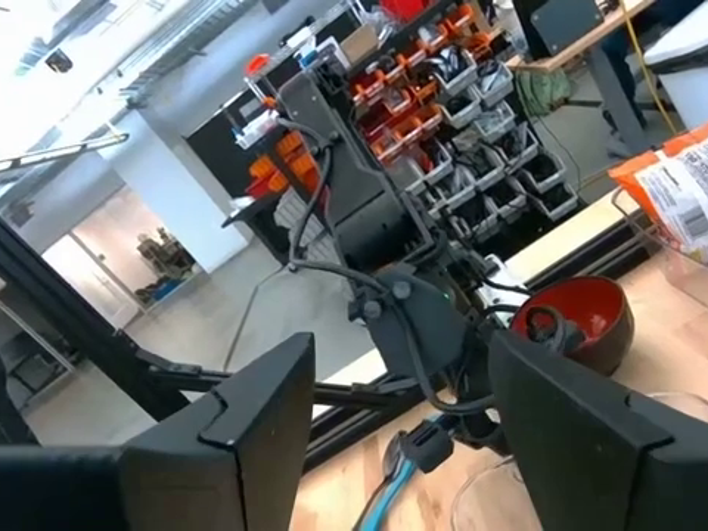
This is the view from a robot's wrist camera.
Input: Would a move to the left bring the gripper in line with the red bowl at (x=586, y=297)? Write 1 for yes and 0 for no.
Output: 0
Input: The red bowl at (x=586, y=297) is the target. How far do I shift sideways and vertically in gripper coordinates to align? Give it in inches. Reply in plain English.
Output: Shift 8.7 inches right and 5.5 inches down.
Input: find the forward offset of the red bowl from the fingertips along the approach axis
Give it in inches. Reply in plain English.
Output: 13.4 inches in the pointing direction.
